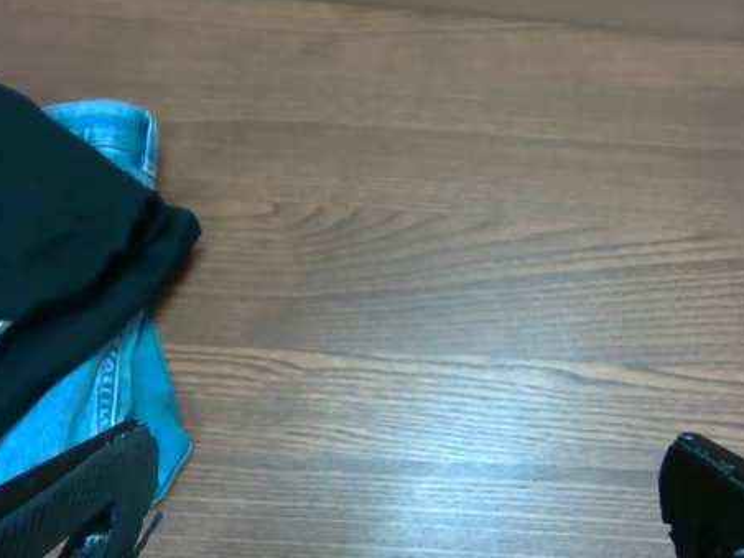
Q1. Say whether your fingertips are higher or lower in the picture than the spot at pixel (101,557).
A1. Higher

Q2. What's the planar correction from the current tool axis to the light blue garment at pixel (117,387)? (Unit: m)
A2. Left: 0.180 metres, down: 0.138 metres

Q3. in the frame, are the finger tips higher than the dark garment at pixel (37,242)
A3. No

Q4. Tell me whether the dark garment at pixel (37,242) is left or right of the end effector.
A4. Left

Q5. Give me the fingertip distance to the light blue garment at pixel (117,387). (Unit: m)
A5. 0.293 metres

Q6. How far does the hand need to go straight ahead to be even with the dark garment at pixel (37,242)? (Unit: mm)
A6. 224 millimetres

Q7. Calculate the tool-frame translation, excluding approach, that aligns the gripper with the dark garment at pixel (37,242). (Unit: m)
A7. Left: 0.229 metres, down: 0.059 metres

